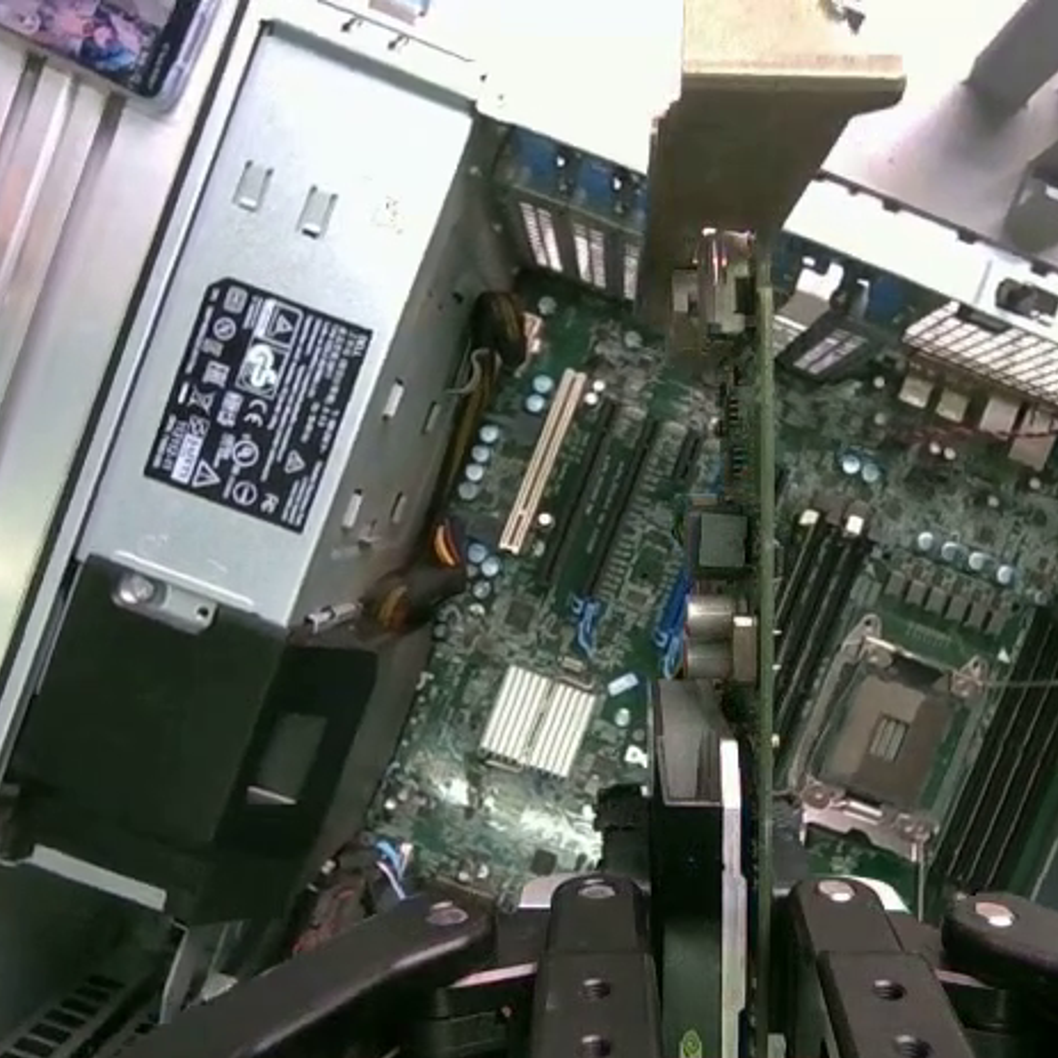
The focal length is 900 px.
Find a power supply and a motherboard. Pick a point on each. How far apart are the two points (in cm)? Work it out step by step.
Power supply: at (259, 410), depth ≈ 26.6 cm
Motherboard: at (922, 595), depth ≈ 41.9 cm
Gap across the image ≈ 25.1 cm
Depth gap = 41.9 - 26.6 = 15.3 cm
Total distance = √(gap across the image² + depth gap²) = √(25.1² + 15.3²) = 29.4 cm
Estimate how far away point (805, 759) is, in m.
0.423
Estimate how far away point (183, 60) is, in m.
0.411
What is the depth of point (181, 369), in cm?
26.5
